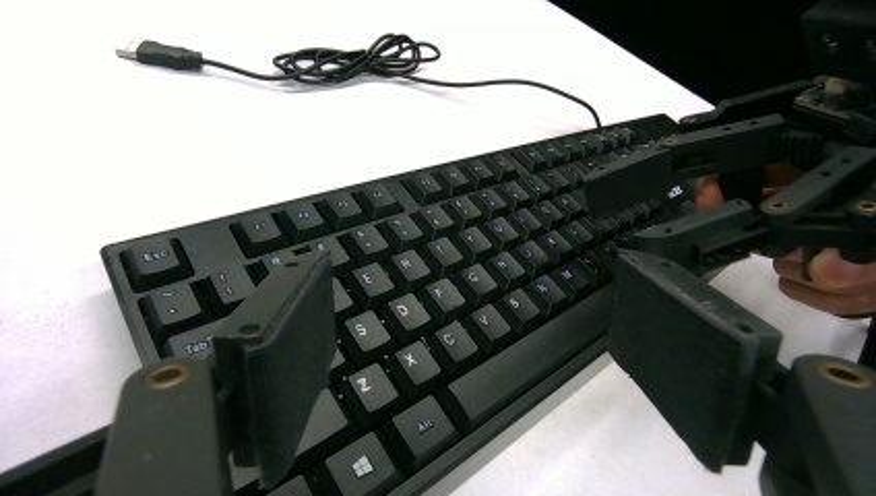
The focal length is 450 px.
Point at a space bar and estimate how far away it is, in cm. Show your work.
Position in the image: (494, 385)
Edge pixels: (523, 340), (546, 374)
Apparent size = sqrt((546 - 523)**2 + (374 - 340)**2) = 41 px
True size ~ 1.6 cm
Depth = focal length * true size / apparent size = 450 * 1.6 / 41 = 17.6 cm
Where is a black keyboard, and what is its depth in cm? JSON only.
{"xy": [470, 246], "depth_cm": 20.7}
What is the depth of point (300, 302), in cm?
8.2
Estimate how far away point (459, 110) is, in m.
0.339
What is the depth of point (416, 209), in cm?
21.9
